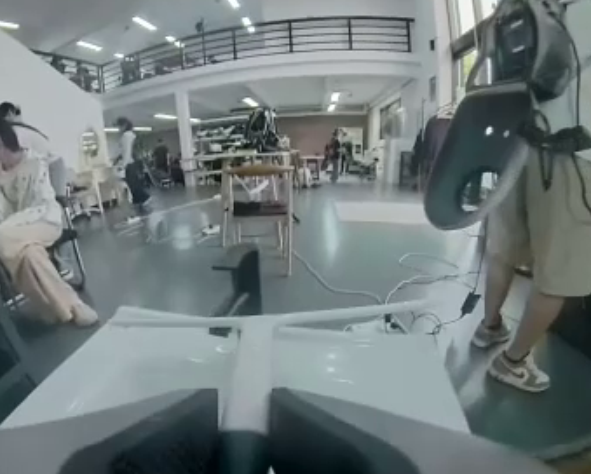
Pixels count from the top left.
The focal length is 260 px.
[request] Work out how far the spot at pixel <396, 279> is from the spot at pixel <319, 18>. [feet] Tell me briefly.
[reply] 16.7 ft
[request] Please tell me the depth of the spot at pixel <124, 347> as seen from the camera. [feet] Tell me briefly.
[reply] Approximately 1.2 ft.
[request] Who is nearer to the camera, the spot at pixel <415, 291> or the spot at pixel <248, 63>? Answer in a sentence.
[reply] The spot at pixel <415, 291> sits closer.
[request] Tell me by how much the spot at pixel <396, 279> is farther from the camera than the spot at pixel <21, 154>. [feet] Tell me briefly.
[reply] 2.4 ft farther.
[request] i need the depth for the spot at pixel <319, 18>
[feet] Tell me briefly.
[reply] Close to 14.1 ft.
